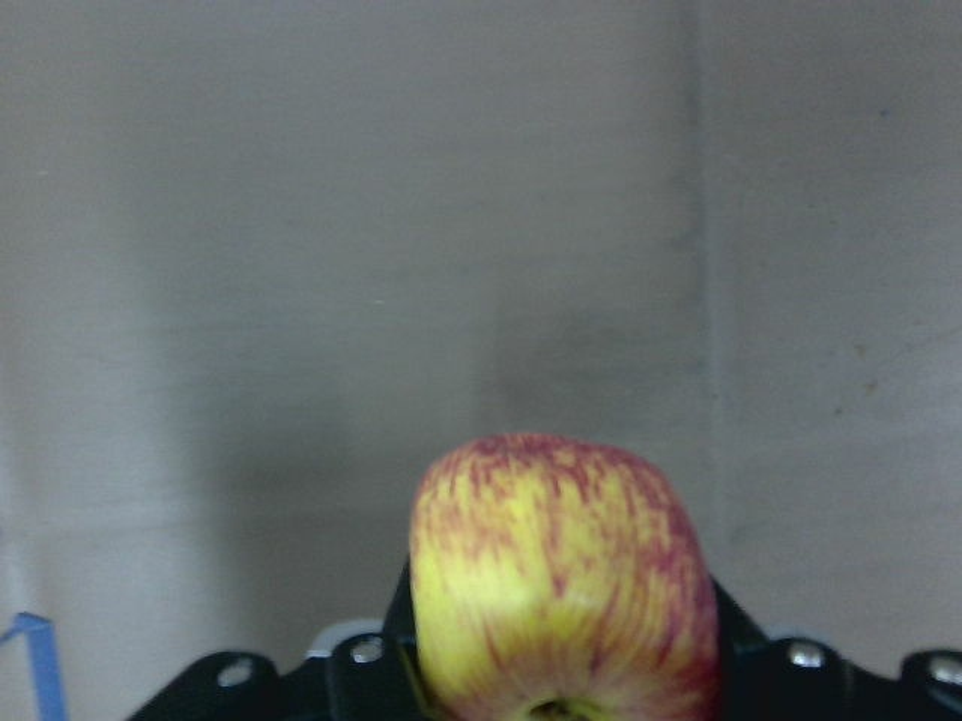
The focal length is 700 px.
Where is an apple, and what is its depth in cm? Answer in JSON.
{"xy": [562, 592], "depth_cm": 10.9}
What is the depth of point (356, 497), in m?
0.25
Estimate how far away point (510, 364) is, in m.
0.24
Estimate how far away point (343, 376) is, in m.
0.24
